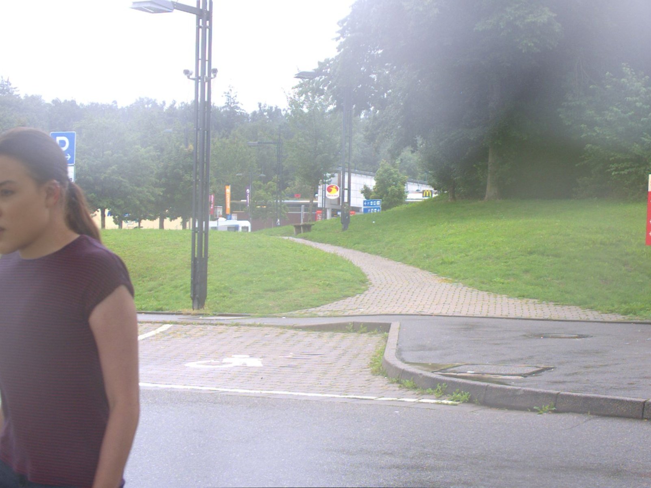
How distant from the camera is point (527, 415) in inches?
452

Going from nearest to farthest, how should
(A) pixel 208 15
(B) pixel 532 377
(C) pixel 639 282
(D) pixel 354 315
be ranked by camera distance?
(B) pixel 532 377 < (D) pixel 354 315 < (A) pixel 208 15 < (C) pixel 639 282

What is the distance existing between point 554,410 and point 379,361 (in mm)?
4475

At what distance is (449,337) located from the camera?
16.9 m

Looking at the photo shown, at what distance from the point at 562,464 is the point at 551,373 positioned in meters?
4.04

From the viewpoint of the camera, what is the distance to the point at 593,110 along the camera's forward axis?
42659mm

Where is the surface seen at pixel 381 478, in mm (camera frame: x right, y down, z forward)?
(335, 1400, 8374)

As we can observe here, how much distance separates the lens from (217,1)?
916 inches

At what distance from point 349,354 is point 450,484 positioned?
8.33m

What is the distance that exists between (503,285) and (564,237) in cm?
570

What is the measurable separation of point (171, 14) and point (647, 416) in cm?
1356

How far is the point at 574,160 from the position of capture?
49.4 metres

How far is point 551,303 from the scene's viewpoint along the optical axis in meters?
22.1

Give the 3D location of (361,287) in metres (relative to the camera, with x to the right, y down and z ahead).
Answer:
(0.65, 0.78, 25.11)

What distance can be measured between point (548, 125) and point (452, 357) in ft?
108

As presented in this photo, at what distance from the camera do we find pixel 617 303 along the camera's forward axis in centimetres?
2136

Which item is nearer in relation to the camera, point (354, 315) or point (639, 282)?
point (354, 315)

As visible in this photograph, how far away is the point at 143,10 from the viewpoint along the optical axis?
21.9 m

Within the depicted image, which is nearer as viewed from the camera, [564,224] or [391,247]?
[564,224]

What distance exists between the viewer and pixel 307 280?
83.5 ft

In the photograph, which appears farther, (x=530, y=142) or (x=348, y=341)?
(x=530, y=142)

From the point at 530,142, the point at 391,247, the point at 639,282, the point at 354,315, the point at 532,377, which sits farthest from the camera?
the point at 530,142

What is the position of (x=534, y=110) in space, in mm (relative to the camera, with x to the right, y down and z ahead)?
(7065, -4468, 47123)
